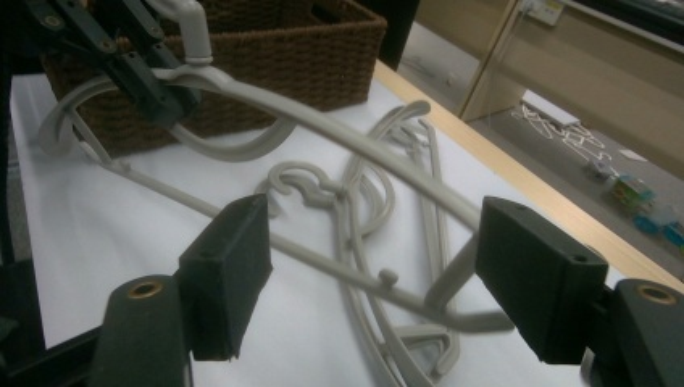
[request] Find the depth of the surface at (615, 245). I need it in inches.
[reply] Depth: 17.4 in.
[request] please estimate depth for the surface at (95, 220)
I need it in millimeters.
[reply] 314 mm.
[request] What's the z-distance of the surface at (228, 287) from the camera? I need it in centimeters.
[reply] It's 6.9 cm away.
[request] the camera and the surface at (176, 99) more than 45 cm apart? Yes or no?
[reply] no
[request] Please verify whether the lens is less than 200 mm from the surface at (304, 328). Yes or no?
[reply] no
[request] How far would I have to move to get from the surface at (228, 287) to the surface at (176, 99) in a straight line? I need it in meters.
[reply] Estimated: 0.172 m.
